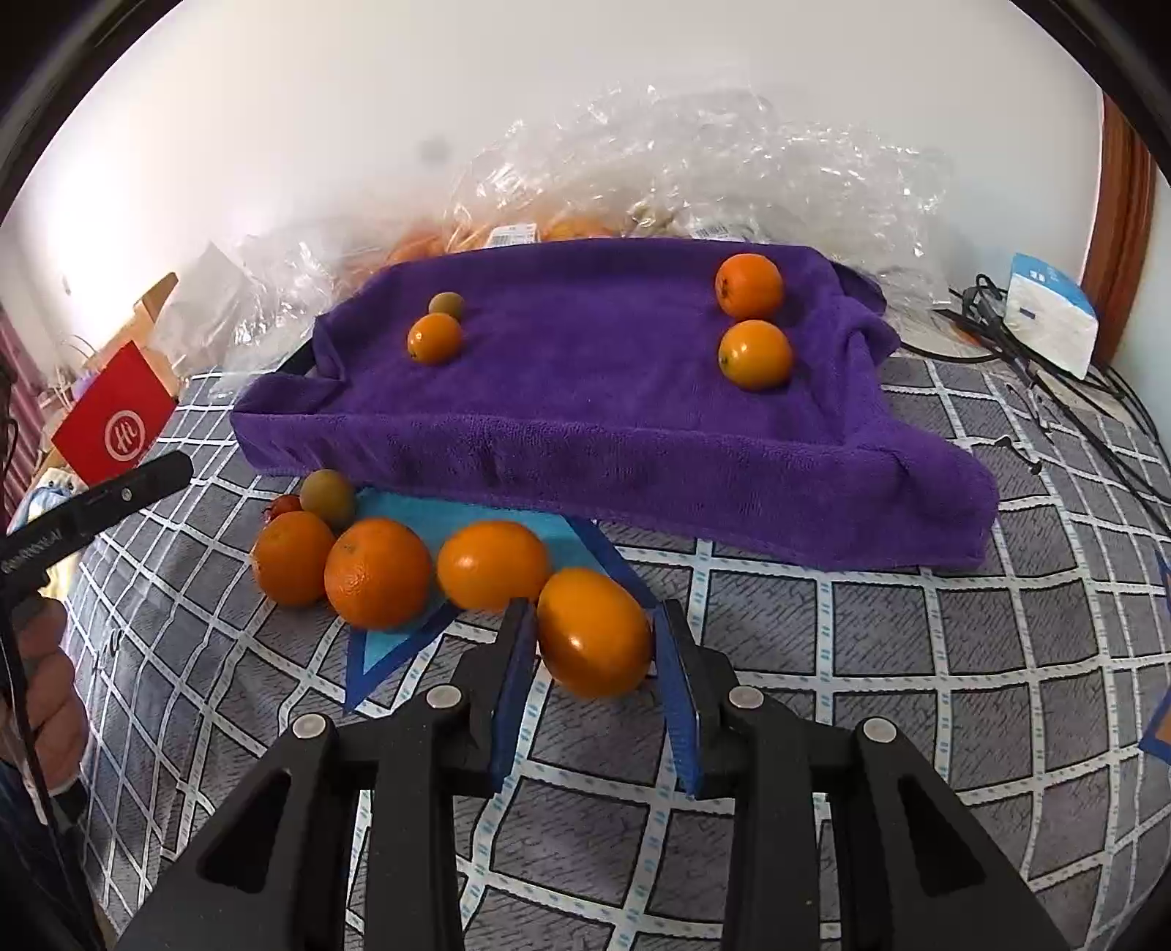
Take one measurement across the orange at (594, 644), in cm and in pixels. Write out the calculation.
Physical size ≈ 3.5 cm
Edges: (590, 569), (598, 698)
Apparent size = √((598 − 590)² + (698 − 569)²) = 129 px
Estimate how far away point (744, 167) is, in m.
0.280
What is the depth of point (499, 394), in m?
0.219
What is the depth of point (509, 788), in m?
0.105
